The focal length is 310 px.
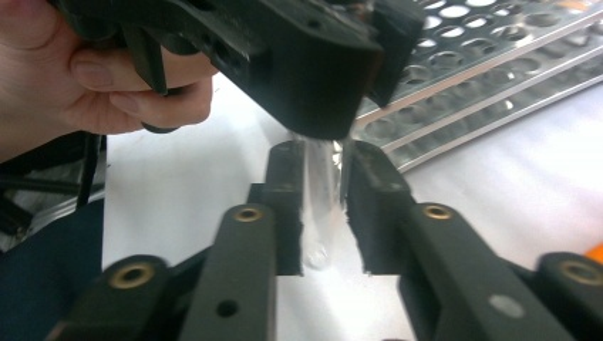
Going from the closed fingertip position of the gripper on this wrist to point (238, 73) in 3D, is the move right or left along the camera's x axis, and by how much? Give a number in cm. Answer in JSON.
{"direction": "left", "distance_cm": 2.4}

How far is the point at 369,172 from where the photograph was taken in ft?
0.273

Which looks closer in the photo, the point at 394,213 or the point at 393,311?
the point at 394,213

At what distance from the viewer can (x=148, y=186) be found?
26.8cm

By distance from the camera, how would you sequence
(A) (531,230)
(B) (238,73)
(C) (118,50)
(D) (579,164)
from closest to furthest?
(B) (238,73), (C) (118,50), (A) (531,230), (D) (579,164)

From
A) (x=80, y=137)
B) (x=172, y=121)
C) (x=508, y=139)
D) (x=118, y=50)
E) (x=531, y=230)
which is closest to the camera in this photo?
(x=118, y=50)

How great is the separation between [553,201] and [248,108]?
259 mm

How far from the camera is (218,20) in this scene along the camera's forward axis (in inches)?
2.74

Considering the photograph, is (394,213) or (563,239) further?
(563,239)

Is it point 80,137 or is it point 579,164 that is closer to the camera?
point 579,164

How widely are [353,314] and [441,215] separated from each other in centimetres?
11.8

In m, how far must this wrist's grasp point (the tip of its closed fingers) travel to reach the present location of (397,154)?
0.112

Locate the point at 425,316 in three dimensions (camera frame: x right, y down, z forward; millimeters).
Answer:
(26, 31, 65)

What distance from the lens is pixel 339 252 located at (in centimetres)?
19.3

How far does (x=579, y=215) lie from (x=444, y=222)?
17.2 centimetres

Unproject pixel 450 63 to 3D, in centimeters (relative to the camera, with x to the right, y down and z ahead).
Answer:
(8.7, -6.2, 17.9)

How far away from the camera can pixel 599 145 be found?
0.681 ft

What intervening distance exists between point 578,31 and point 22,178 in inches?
64.27

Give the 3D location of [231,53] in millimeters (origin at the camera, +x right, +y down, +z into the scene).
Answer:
(-16, -26, 69)

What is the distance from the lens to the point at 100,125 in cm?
17.1

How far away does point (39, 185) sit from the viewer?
120.8cm

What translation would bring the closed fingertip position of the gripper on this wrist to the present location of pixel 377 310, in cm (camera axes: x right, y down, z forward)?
(3.2, 6.9, 5.4)

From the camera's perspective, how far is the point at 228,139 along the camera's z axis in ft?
0.952

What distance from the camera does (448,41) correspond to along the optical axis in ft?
0.635

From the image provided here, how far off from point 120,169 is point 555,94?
1.215 feet

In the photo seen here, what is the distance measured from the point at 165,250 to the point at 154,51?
0.514ft

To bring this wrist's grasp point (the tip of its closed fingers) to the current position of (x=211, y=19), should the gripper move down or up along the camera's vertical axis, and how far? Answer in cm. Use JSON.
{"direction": "up", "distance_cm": 4.1}
